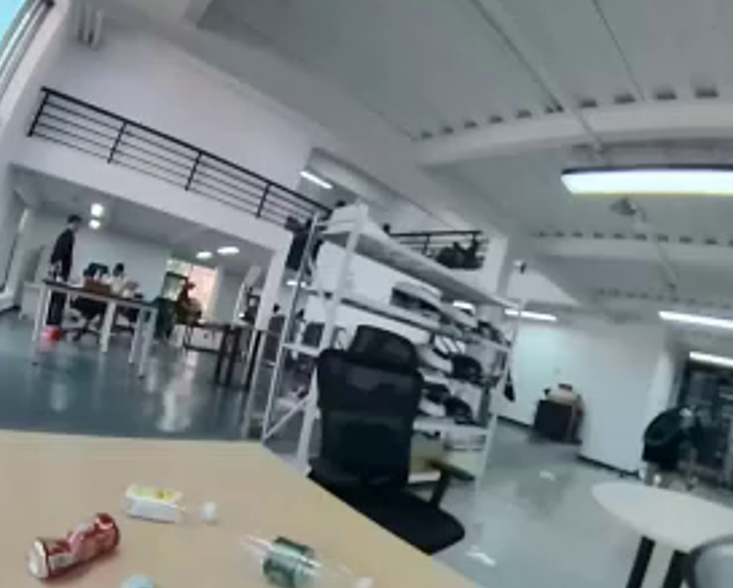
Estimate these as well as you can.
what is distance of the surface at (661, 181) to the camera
Around 1.88 m.

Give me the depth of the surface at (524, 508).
It's about 2.92 m away.

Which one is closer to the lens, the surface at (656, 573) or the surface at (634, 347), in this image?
Pretty sure it's the surface at (656, 573).

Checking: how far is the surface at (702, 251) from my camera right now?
Somewhere near 2.79 m.

